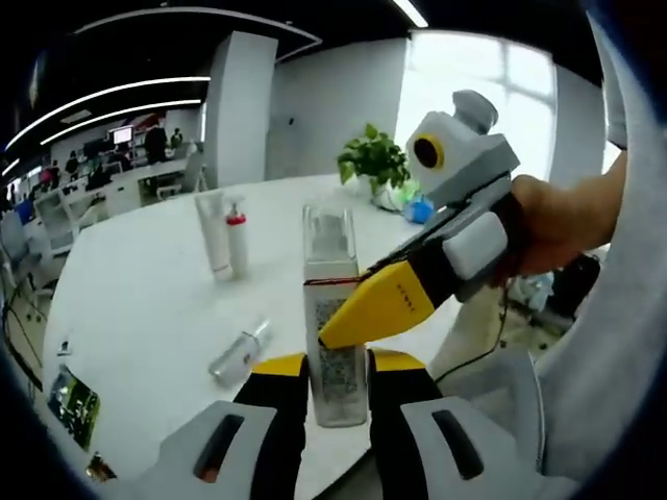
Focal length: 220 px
Query: What's the z-distance of pixel (348, 61) from the camera, in m? Leave out the unit.
Result: 2.12
Query: How far away from the viewer does pixel (340, 71) sit, in m? Leave out the unit.
Result: 2.24
Query: Is pixel (290, 142) nearer to the point the photo was taken from than pixel (405, 139)? Write 1 for yes and 0 for no.
Result: 0
Query: Depth to pixel (360, 352), please. (Unit: m) Leave out the unit.
Result: 0.09
Query: Need depth of pixel (413, 366) from the camera. (Unit: m) Leave out the unit.
Result: 0.08
Query: Between pixel (195, 403) and pixel (405, 139), what's the distance, in m? Leave out the unit.
Result: 2.57
